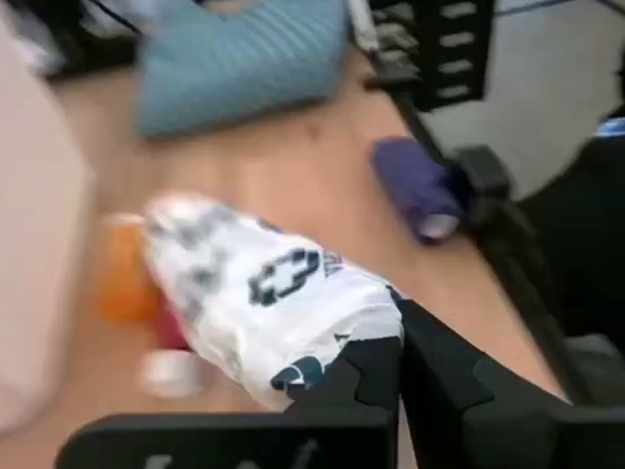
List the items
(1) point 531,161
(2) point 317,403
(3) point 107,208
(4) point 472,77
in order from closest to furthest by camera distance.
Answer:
(2) point 317,403, (3) point 107,208, (4) point 472,77, (1) point 531,161

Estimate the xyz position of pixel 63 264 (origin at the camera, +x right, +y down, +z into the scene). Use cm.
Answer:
(-19.2, 2.4, 35.5)

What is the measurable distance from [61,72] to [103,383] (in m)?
0.495

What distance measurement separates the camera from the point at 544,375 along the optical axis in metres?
0.241

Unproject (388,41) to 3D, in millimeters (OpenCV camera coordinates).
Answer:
(114, -288, 643)

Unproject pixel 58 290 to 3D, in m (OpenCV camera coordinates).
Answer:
(-0.186, 0.041, 0.337)

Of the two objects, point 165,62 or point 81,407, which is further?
point 165,62

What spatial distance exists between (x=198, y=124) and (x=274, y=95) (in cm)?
8.3

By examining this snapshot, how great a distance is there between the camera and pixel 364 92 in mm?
492

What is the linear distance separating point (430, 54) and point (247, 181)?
0.410m

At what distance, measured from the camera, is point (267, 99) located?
0.448 meters

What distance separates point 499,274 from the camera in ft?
0.951

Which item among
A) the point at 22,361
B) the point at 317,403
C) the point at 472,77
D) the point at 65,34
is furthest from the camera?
the point at 472,77

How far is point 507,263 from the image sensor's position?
0.285m

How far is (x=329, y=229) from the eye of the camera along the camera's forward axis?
35.5 cm

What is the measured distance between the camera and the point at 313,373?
0.094m

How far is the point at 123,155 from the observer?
0.491m

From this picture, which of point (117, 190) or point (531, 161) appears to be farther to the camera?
point (531, 161)

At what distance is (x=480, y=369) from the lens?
2.61 inches

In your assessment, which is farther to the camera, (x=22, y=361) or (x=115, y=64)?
(x=115, y=64)

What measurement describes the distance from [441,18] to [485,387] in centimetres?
68.5

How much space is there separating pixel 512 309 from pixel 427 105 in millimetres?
529

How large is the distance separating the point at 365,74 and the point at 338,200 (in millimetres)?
208
